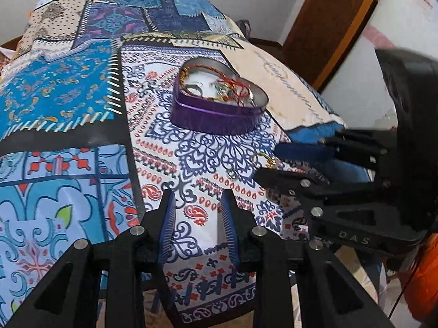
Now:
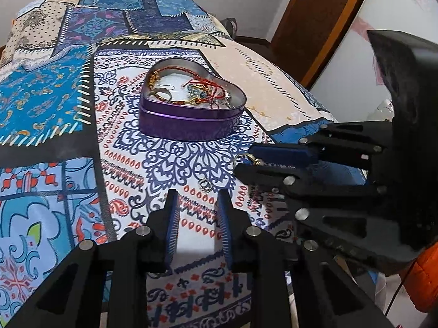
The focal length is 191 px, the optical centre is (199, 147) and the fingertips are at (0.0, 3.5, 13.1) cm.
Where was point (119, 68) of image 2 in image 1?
[146, 63]
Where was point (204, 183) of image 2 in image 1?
[231, 172]
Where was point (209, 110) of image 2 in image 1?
[235, 107]
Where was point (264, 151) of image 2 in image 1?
[283, 148]
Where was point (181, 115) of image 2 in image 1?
[212, 110]
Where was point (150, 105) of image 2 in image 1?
[185, 99]
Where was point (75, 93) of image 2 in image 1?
[105, 84]
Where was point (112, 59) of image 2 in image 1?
[139, 55]
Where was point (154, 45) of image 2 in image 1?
[178, 44]
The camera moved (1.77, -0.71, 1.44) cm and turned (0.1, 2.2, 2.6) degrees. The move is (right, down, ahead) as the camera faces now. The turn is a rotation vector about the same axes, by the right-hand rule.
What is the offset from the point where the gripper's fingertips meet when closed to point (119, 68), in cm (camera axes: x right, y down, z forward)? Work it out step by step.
Match in image 1: (146, 63)
Lens distortion: too large to triangulate
Depth ≈ 20.8 cm
Right of the camera ≈ -10.0 cm
Down from the camera ≈ -9.8 cm
Offset = (right, down, depth) - fingertips = (-10.0, -9.8, 20.8) - (0.0, 3.5, 13.1) = (-10.0, -13.3, 7.7) cm
Would closing now pinch that exact spot? no
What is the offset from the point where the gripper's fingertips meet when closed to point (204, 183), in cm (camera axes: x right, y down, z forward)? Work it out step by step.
Match in image 1: (231, 172)
Lens distortion: small
Without the rotation = (231, 172) rotated by (-0.1, -2.2, -2.6) degrees = (225, 171)
Disparity in x = 225 - 204 = 21 px
Pixels from centre = 225 - 199 = 26 px
Depth = (focal length * move right - pixels from centre * move ahead) / disparity = (191 * 1.77 - 26 * 1.44) / 21 = (338.07 - 37.44) / 21 = 300.63 / 21 = 14.3 cm
Right of the camera = (x - centre x) * depth / focal length = (204 - 199) * 14.3 / 191 = 0.4 cm
Down from the camera = (y - centre y) * depth / focal length = (183 - 147) * 14.3 / 191 = 2.7 cm
Offset = (right, down, depth) - fingertips = (0.4, 2.7, 14.3) - (0.0, 3.5, 13.1) = (0.4, -0.8, 1.2) cm
Would closing now pinch that exact spot? maybe
